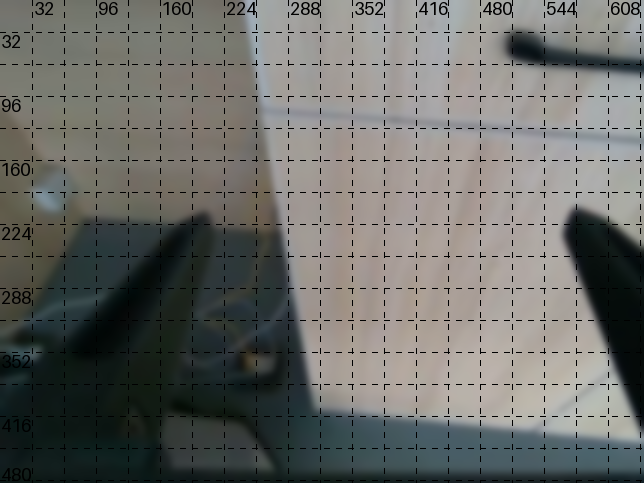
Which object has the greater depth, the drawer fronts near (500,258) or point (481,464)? point (481,464)
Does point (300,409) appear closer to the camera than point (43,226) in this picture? yes
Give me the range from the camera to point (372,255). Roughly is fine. 51 centimeters
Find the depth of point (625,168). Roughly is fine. 35 centimeters
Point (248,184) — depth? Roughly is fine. 124 centimeters
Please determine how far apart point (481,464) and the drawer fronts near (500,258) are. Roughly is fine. 68 centimeters
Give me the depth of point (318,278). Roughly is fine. 57 centimeters
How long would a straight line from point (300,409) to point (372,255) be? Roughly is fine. 67 centimeters
